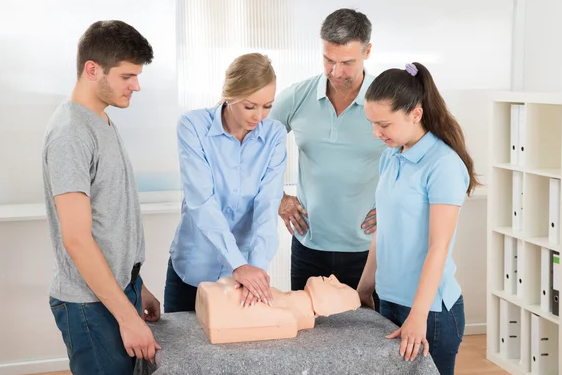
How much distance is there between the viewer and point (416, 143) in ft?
6.02

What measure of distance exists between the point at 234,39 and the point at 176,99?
1.31ft

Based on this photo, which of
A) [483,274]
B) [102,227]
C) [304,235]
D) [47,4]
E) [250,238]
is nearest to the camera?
[102,227]

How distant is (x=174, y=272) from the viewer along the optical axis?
7.10 feet

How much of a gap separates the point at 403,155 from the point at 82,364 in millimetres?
907

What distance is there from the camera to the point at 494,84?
3.92 metres

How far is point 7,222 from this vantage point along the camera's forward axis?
3.34 meters

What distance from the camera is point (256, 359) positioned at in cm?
160

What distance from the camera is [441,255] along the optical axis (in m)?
1.73

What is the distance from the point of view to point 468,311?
4.00 metres

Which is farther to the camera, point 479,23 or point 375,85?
point 479,23

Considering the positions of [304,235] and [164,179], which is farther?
[164,179]

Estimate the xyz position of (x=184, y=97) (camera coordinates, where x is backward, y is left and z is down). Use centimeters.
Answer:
(-354, 46, -43)

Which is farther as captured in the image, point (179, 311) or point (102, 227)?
point (179, 311)

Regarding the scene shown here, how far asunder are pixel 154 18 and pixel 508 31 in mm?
1842

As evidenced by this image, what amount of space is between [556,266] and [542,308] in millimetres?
236

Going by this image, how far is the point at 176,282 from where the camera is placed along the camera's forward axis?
2.16 meters

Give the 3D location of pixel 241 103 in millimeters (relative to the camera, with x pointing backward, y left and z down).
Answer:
(-1901, 102, -215)

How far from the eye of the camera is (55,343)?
11.5 feet

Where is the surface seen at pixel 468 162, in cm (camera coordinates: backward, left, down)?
(-184, -47, -6)

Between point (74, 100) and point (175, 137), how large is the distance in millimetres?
1847

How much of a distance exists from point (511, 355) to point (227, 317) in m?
2.34

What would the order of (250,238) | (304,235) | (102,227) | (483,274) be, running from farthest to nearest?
(483,274) → (304,235) → (250,238) → (102,227)
